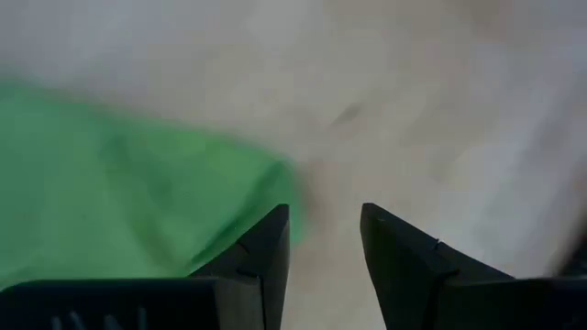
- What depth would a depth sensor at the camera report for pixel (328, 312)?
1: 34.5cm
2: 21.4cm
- 2
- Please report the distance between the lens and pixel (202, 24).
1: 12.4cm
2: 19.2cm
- 2
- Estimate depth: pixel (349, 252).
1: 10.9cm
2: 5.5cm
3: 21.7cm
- 3
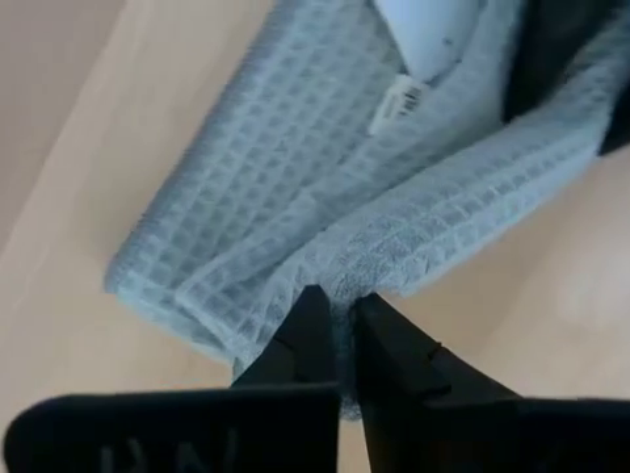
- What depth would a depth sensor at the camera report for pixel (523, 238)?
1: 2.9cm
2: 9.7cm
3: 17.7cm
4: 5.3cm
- 3
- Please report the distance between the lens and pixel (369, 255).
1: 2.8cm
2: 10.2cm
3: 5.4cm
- 2
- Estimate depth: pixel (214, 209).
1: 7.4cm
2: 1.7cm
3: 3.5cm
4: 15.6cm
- 4
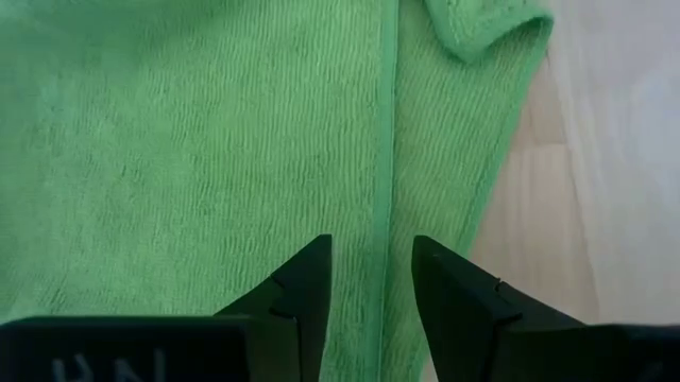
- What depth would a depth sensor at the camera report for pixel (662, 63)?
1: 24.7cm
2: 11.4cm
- 2
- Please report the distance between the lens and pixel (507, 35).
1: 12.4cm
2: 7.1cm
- 1
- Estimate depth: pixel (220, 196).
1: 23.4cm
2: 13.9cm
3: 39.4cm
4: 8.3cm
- 2
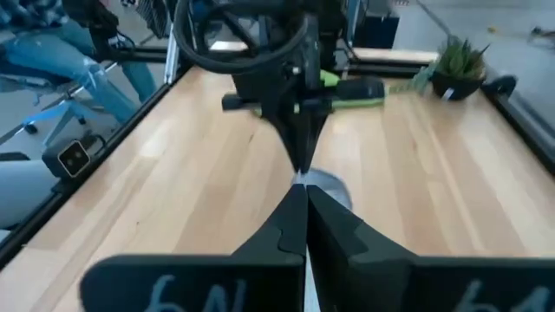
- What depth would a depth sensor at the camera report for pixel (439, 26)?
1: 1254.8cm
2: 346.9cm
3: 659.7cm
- 2
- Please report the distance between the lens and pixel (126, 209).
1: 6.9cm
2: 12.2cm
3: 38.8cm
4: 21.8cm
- 3
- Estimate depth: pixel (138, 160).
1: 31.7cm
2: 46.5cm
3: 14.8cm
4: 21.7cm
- 2
